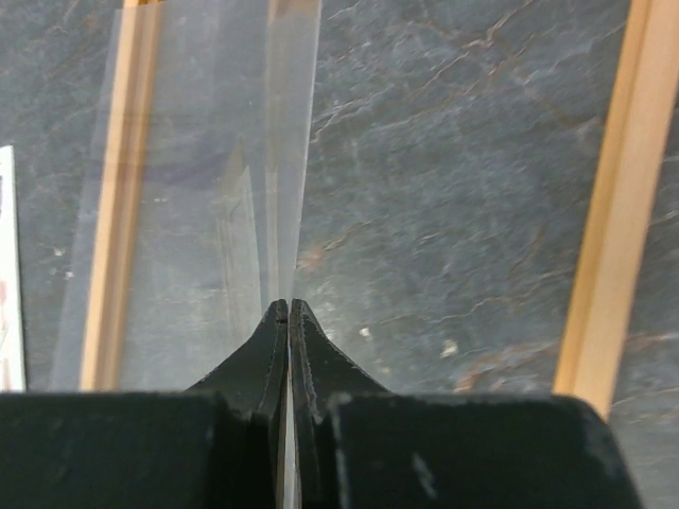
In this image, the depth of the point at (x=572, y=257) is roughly 0.232 m.
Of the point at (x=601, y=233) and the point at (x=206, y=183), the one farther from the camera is the point at (x=206, y=183).
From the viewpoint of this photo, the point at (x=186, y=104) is 0.322 m away.
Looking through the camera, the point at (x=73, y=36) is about 0.369 m away.
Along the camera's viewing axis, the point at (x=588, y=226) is 0.228 m out.
